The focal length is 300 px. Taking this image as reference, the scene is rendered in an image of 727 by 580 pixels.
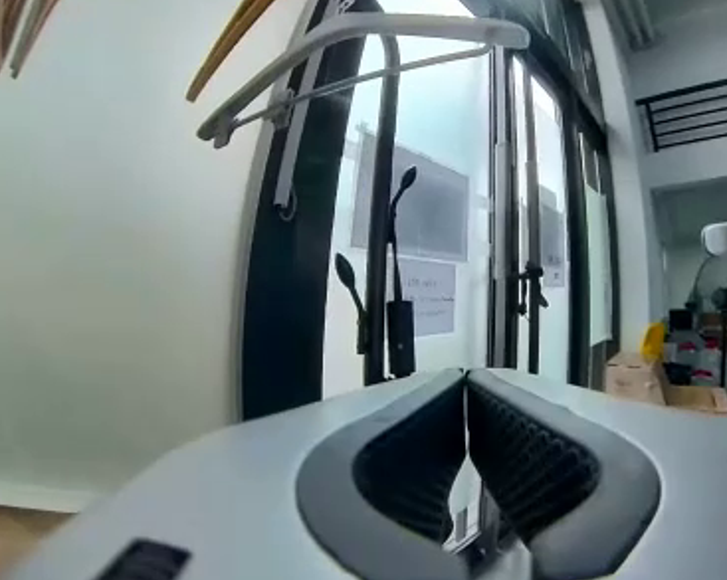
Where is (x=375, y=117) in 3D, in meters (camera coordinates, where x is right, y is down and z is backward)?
(0.010, -0.432, -0.689)

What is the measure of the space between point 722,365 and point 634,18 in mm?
4204

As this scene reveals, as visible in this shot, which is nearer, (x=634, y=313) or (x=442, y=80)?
(x=442, y=80)

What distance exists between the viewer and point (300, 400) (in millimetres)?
579

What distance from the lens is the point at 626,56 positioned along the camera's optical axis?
2.168m

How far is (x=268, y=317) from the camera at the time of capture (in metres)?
0.538

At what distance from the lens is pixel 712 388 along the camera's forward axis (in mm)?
1013

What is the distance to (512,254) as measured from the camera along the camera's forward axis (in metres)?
0.917

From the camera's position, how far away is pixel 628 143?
1.662 meters

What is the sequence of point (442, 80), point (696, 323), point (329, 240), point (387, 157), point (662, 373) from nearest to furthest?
1. point (387, 157)
2. point (329, 240)
3. point (442, 80)
4. point (662, 373)
5. point (696, 323)

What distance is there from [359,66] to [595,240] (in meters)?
2.052

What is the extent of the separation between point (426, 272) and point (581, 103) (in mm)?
1915

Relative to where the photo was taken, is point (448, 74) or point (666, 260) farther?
point (666, 260)

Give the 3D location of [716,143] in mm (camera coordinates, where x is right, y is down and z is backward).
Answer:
(3754, -1466, -1502)

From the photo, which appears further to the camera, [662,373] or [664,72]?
[664,72]

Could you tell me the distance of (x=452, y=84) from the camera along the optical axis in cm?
83.3

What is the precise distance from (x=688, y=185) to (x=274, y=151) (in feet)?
13.373

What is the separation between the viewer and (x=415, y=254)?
0.786 m

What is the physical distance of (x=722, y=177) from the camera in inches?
60.34

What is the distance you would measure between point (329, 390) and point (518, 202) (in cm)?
91.4

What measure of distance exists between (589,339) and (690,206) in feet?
13.508

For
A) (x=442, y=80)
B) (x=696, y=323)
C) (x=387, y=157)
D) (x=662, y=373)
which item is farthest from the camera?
(x=696, y=323)

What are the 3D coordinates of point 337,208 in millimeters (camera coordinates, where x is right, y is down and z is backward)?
(-61, -176, -662)
